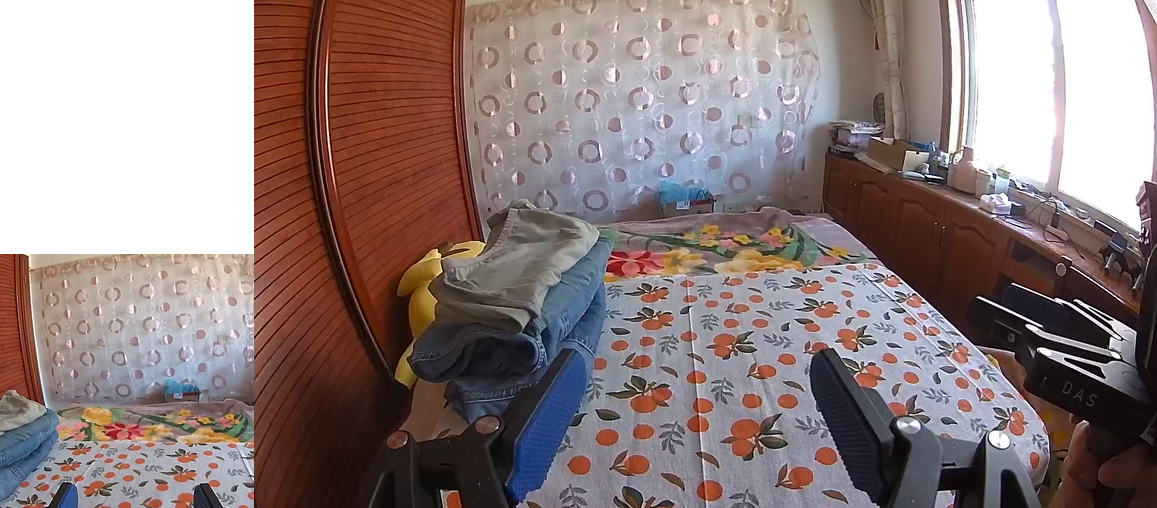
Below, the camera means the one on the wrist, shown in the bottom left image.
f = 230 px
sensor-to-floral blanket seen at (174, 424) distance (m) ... 1.19
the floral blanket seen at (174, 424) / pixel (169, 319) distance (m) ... 1.21
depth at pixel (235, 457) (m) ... 0.43
